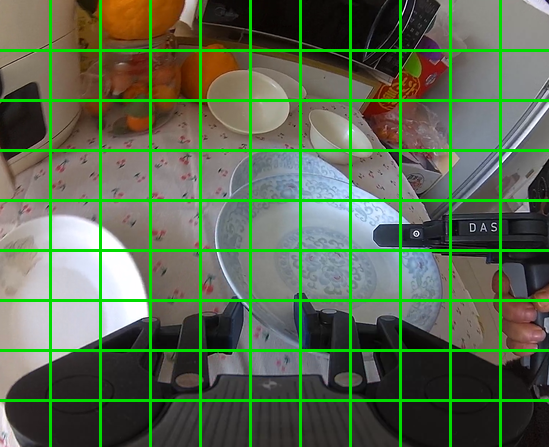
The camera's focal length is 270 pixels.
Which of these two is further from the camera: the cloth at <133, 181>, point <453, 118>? point <453, 118>
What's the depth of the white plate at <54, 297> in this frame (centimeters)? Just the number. 15.9
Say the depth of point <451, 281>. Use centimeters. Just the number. 34.8
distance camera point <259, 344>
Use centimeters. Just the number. 20.0
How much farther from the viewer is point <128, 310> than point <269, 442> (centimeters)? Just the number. 13.3
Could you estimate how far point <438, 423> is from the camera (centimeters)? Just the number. 3.7
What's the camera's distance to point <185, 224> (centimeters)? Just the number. 24.9
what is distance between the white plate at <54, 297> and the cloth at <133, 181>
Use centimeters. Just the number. 14.5
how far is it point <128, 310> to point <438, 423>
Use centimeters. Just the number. 19.7
